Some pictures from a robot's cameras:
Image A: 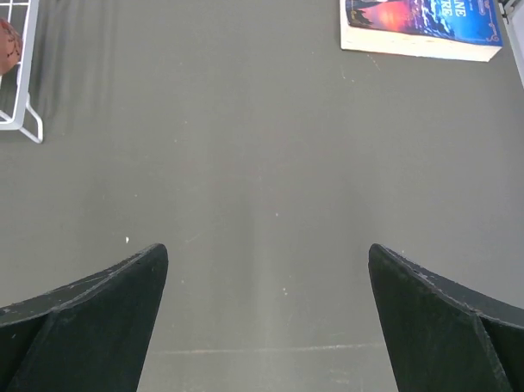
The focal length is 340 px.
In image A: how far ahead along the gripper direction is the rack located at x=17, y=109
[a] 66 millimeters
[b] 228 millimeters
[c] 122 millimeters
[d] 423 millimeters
[b] 228 millimeters
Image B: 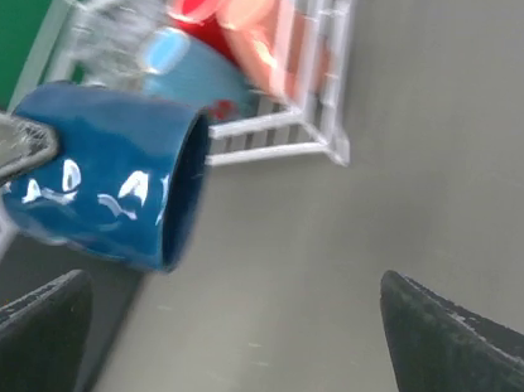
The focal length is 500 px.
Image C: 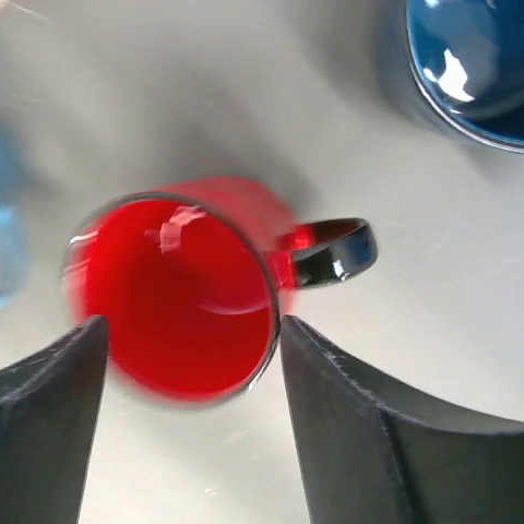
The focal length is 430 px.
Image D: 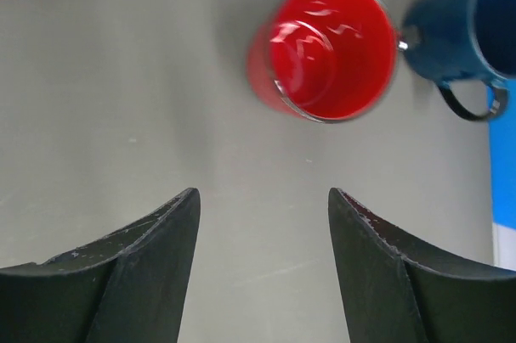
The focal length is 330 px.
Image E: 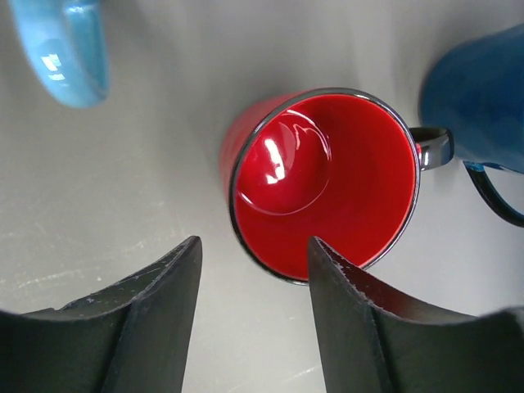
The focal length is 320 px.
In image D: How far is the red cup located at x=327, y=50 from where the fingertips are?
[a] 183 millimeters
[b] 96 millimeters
[a] 183 millimeters
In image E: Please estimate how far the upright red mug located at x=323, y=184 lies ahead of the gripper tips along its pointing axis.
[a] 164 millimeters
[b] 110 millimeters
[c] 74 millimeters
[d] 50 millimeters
[c] 74 millimeters
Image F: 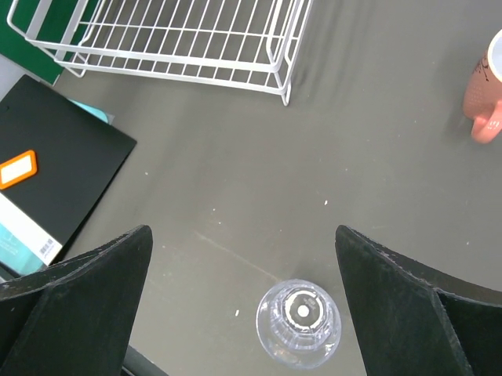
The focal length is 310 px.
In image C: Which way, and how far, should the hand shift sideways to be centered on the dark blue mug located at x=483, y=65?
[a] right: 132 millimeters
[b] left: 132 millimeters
[a] right: 132 millimeters
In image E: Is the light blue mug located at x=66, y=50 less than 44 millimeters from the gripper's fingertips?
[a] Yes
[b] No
[b] No
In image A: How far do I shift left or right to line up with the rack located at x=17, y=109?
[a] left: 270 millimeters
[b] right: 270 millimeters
[a] left: 270 millimeters
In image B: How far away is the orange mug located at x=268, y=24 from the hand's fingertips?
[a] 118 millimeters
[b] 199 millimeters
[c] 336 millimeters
[c] 336 millimeters
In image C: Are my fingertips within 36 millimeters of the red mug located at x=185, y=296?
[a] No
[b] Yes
[a] No
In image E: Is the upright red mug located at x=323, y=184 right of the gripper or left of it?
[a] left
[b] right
[b] right
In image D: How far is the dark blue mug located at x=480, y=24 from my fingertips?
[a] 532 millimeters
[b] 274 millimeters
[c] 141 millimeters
[b] 274 millimeters
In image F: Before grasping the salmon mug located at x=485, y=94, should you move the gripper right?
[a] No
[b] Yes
[b] Yes
